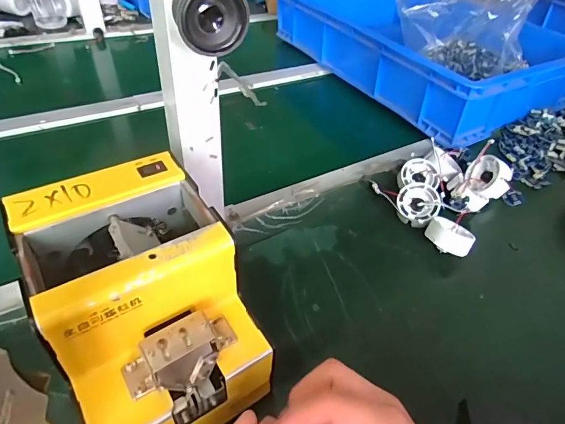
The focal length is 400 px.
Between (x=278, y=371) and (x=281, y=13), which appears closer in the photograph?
(x=278, y=371)

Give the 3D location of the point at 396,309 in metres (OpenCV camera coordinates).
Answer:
(0.123, 0.104, 0.425)

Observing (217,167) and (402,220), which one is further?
(402,220)

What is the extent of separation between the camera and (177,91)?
349 millimetres

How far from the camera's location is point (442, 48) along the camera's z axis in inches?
30.71

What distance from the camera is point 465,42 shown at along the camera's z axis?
2.582 ft

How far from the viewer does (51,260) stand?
1.024ft

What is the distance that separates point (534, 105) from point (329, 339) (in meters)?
0.616

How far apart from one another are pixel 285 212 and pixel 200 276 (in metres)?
0.201

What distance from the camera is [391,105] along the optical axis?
0.715 m

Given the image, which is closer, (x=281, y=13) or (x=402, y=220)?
(x=402, y=220)

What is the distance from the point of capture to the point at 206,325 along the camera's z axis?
28.9cm

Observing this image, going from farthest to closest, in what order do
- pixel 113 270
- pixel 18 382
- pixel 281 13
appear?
1. pixel 281 13
2. pixel 113 270
3. pixel 18 382

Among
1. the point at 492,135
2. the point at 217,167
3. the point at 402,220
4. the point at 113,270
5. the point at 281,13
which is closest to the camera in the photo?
the point at 113,270

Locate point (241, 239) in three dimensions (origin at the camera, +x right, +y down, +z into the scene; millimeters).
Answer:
(-47, 32, 479)

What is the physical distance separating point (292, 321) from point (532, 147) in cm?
51.5

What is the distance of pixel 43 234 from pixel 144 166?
0.282 ft

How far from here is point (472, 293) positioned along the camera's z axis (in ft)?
1.466

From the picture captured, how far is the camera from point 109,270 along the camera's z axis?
0.874 ft

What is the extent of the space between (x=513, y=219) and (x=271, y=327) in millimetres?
389

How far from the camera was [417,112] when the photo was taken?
66.9cm

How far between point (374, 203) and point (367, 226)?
0.041 m

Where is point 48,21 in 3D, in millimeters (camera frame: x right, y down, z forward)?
(-525, -431, 932)
